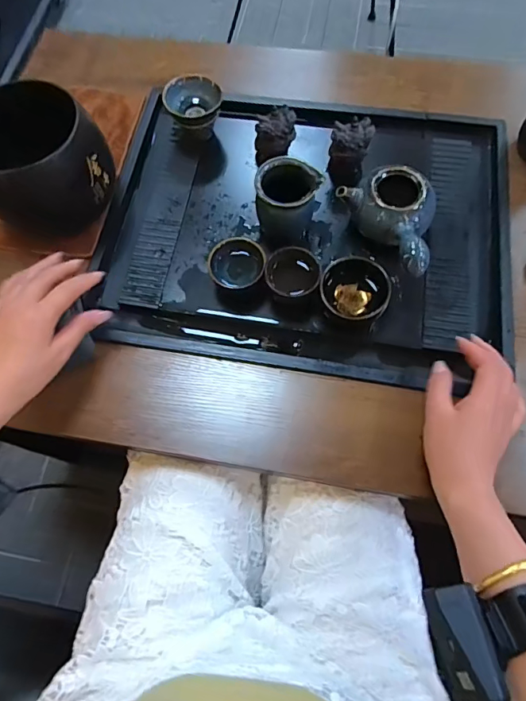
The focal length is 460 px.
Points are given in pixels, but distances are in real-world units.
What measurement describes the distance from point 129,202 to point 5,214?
147 millimetres

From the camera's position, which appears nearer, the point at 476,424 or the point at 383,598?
the point at 476,424

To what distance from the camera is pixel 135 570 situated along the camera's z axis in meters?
0.47

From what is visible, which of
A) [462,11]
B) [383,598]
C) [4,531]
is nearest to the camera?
[383,598]

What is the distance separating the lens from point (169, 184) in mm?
594

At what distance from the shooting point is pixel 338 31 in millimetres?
1520

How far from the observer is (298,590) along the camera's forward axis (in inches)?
19.00

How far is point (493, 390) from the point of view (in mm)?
409

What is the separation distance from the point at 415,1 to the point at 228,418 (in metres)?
1.92

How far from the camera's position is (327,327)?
1.750ft

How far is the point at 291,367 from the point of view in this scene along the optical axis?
491mm

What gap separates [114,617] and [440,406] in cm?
37.2

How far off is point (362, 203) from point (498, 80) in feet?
1.00

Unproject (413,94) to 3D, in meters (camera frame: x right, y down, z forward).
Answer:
(0.212, -0.361, 0.637)

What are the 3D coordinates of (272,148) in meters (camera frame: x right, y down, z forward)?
(0.011, -0.258, 0.576)

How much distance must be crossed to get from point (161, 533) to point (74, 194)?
0.39m

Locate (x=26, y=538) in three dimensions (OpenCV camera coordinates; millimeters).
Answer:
(-503, 399, 979)

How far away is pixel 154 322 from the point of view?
537 millimetres

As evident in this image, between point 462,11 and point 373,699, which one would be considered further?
point 462,11

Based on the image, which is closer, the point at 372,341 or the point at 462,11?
the point at 372,341

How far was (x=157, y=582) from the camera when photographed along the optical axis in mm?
459

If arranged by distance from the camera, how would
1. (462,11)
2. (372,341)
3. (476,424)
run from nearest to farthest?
(476,424)
(372,341)
(462,11)

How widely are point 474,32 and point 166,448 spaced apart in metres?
1.91
